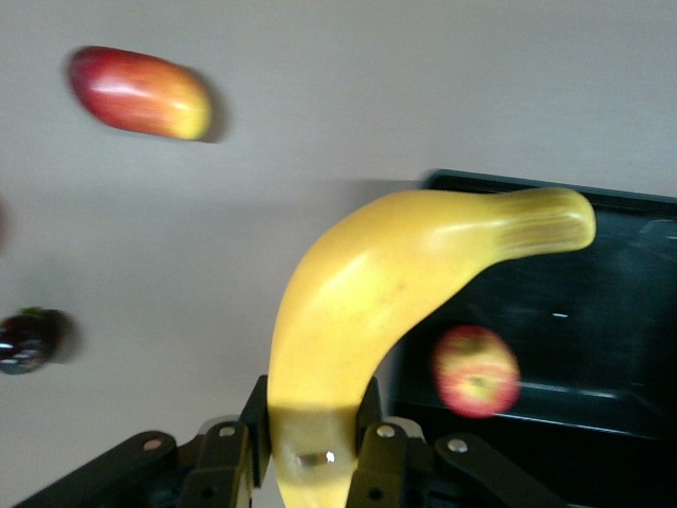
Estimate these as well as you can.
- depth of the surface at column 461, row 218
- 114 millimetres
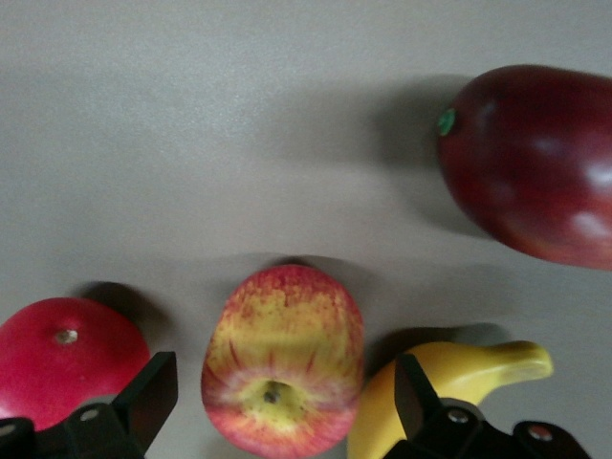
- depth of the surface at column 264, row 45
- 157 millimetres
